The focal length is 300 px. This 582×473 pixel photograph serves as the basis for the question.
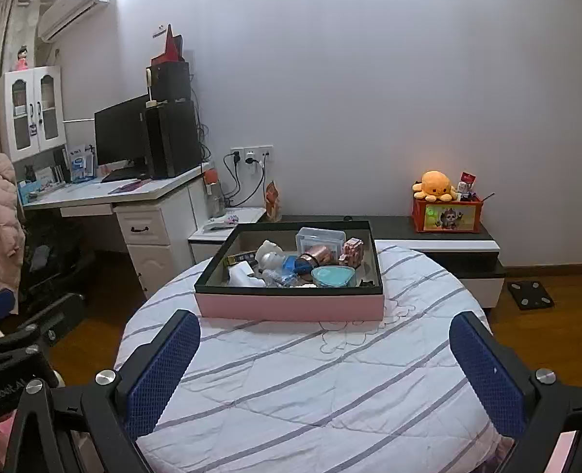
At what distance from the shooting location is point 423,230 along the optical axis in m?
1.309

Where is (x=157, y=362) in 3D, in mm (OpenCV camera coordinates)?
(-43, 40, 83)

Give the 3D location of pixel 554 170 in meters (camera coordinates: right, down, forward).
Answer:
(1.463, -0.370, 1.159)

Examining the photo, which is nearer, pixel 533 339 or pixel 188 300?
pixel 188 300

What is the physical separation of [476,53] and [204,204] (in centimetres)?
163.4

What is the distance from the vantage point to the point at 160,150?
132.3 centimetres

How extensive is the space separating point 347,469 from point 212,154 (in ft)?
5.410

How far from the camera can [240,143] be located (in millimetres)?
1565

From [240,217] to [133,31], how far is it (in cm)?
145.0

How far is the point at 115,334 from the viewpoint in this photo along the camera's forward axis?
1.421m

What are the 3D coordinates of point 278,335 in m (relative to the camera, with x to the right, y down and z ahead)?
(-0.019, 0.139, 0.404)

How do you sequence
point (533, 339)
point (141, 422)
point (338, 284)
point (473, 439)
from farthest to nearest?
1. point (533, 339)
2. point (338, 284)
3. point (473, 439)
4. point (141, 422)

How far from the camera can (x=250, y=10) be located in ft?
4.057

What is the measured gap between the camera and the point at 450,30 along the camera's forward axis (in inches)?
41.28

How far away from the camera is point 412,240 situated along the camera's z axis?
1247mm

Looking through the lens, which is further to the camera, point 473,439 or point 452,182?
point 452,182

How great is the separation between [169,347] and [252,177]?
157.8cm

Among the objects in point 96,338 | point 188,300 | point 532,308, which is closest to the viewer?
point 188,300

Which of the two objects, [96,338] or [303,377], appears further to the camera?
[96,338]

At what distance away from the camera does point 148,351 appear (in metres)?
0.085

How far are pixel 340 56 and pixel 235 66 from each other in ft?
1.810

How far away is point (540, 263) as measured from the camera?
1.392m
